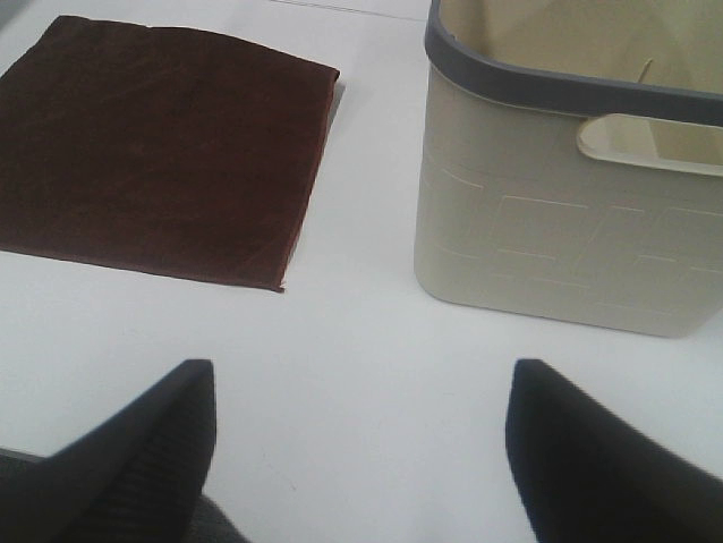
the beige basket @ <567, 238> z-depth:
337 mm
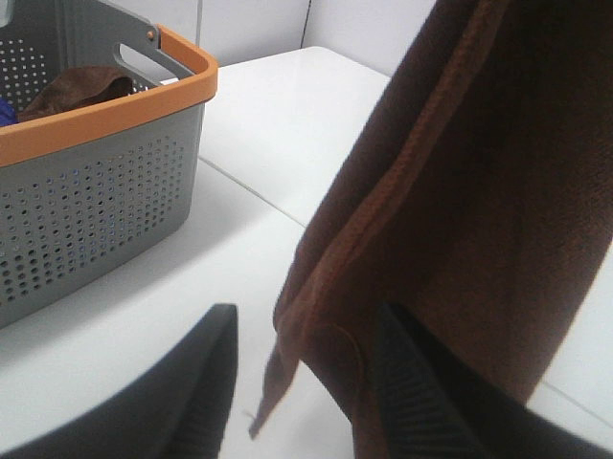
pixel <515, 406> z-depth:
75 mm
